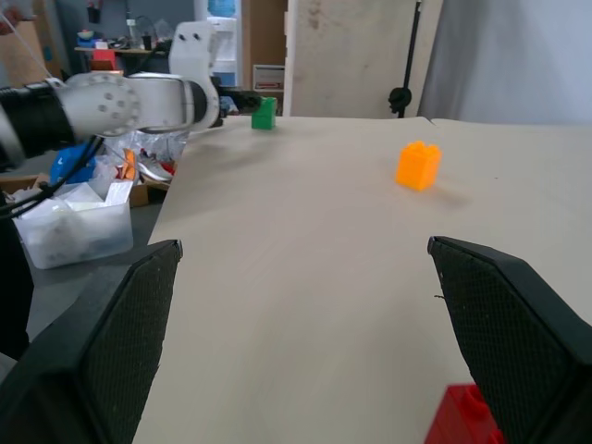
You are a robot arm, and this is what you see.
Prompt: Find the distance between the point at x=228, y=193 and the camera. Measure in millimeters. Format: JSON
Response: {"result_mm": 356}

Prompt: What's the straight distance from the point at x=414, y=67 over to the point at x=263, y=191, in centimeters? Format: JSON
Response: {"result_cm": 102.7}

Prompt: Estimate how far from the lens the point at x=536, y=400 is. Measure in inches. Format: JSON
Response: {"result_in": 2.4}

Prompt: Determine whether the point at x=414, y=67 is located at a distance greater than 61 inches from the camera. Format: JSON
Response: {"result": false}

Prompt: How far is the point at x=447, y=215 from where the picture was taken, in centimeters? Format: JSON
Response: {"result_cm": 34.5}

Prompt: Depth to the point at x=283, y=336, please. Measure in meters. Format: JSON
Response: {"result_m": 0.203}

